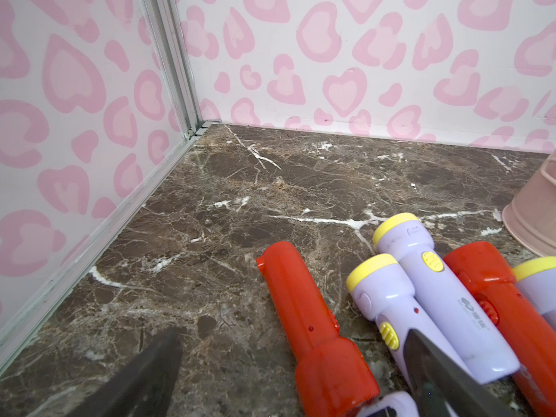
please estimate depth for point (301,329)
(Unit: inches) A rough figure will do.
6 inches
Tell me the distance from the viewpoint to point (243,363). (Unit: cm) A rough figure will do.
17 centimeters
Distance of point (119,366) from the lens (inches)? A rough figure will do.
7 inches
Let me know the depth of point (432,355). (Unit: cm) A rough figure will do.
7 centimeters
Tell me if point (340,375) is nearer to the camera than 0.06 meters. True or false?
False
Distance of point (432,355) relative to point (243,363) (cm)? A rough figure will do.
14 centimeters
